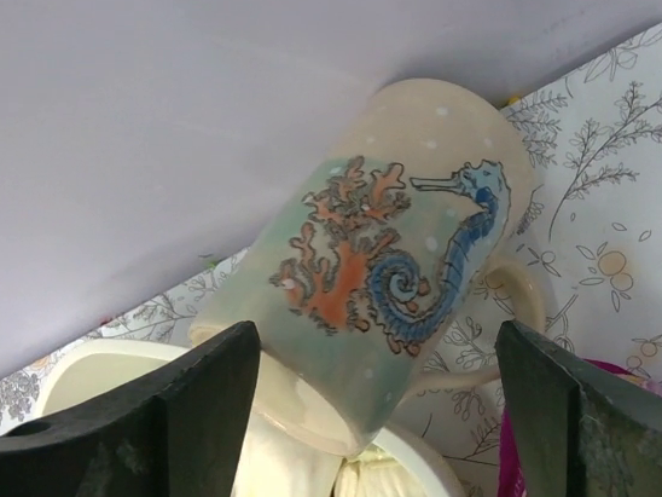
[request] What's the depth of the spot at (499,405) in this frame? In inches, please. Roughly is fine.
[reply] 10 in, roughly.
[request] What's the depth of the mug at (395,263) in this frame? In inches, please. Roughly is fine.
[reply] 7 in, roughly.
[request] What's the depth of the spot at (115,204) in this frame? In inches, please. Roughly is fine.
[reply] 11 in, roughly.
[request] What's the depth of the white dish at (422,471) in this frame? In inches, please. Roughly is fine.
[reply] 8 in, roughly.
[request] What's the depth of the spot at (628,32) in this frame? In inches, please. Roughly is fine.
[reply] 10 in, roughly.
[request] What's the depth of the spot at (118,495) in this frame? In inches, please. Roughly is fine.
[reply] 3 in, roughly.
